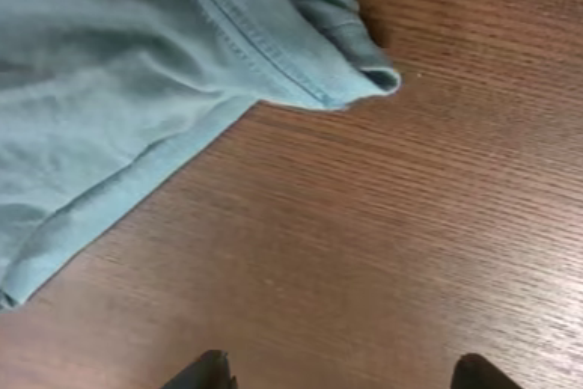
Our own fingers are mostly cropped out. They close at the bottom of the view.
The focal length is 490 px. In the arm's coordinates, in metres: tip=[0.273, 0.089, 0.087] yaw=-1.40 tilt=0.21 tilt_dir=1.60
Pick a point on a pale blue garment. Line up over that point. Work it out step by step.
Pale blue garment: pixel (76, 47)
Going straight down, the gripper lands at: (395, 191)
Offset right in the picture ≈ -0.125 m
Offset up in the picture ≈ 0.049 m
Picture right, in the arm's axes = (cos(yaw), sin(yaw)) = (cos(-1.40), sin(-1.40)) = (0.170, -0.985)
Picture up, in the arm's axes = (-sin(yaw), cos(yaw)) = (0.985, 0.170)
Move = offset right × picture right + offset up × picture up = -0.125 × (0.170, -0.985) + 0.049 × (0.985, 0.170) = (0.027, 0.131) m
Target = tip + move = (0.273, 0.089) + (0.027, 0.131) = (0.300, 0.220) m
Distance to move = √(0.027² + 0.131²) = 0.134 m
Lined up already (within 0.02 m)? 0.134 ≥ 0.02, so no
